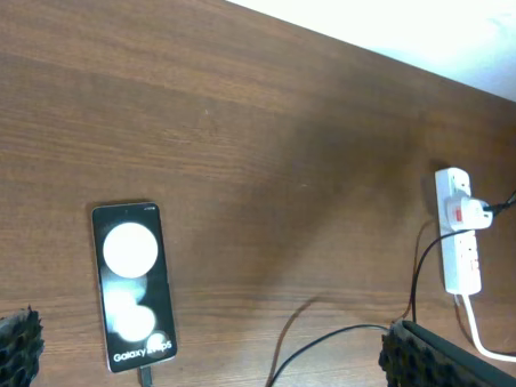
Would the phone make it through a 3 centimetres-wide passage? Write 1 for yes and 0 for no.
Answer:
0
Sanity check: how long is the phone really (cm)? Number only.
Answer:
16.6
